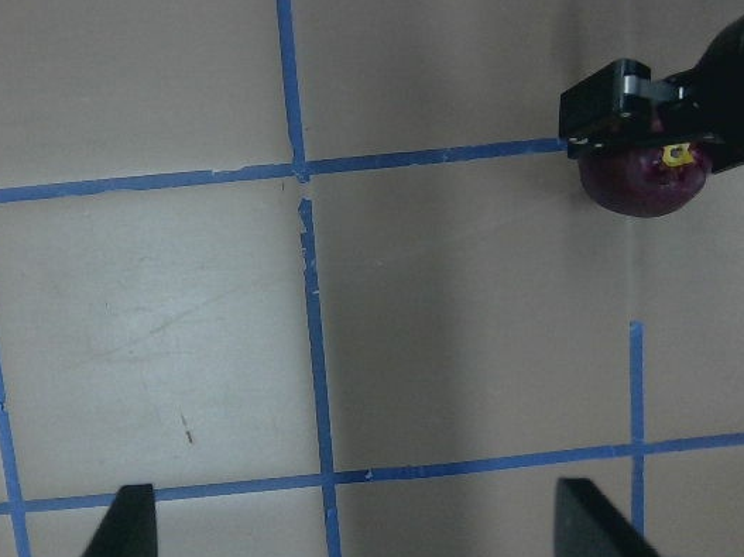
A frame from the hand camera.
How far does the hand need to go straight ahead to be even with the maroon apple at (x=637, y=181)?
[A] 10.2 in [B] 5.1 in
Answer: [A] 10.2 in
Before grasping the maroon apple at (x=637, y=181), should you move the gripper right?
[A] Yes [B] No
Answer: [A] Yes
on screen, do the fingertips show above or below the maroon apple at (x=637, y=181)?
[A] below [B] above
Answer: [A] below
